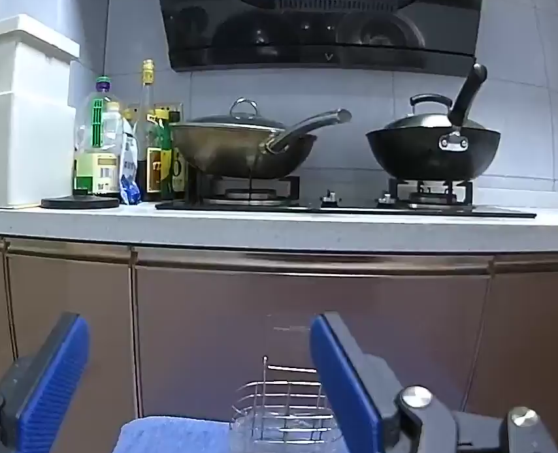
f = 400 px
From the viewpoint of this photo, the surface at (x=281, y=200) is 85.4 cm away.
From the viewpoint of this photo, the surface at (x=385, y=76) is 109.8 cm away.
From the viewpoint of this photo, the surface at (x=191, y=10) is 92.5 cm away.
